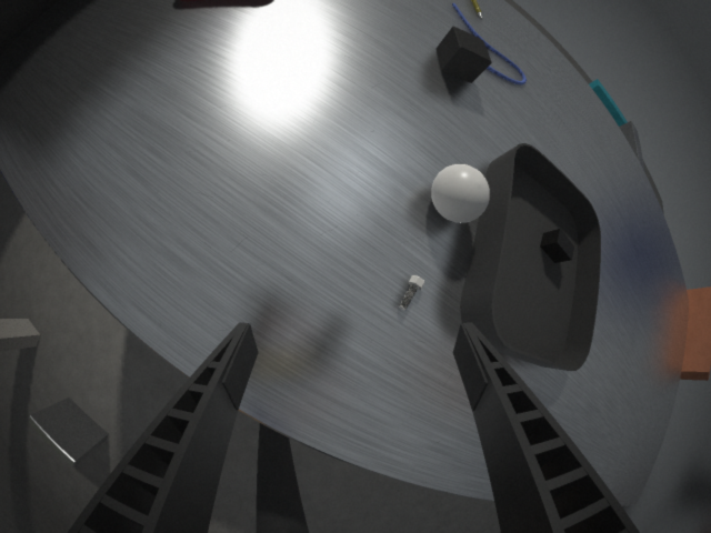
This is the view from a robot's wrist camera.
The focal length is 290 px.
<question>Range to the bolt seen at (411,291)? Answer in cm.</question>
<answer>About 18.7 cm from the camera.</answer>
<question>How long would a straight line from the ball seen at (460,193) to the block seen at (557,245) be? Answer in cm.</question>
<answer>About 13.2 cm.</answer>
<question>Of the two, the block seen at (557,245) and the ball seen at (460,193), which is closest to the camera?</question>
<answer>The ball is closer to the camera.</answer>
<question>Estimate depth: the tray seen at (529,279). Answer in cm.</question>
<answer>Roughly 22.8 cm.</answer>
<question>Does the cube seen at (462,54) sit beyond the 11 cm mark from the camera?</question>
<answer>Yes.</answer>
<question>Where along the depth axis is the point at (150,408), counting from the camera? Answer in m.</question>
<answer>I'd estimate 0.842 m.</answer>
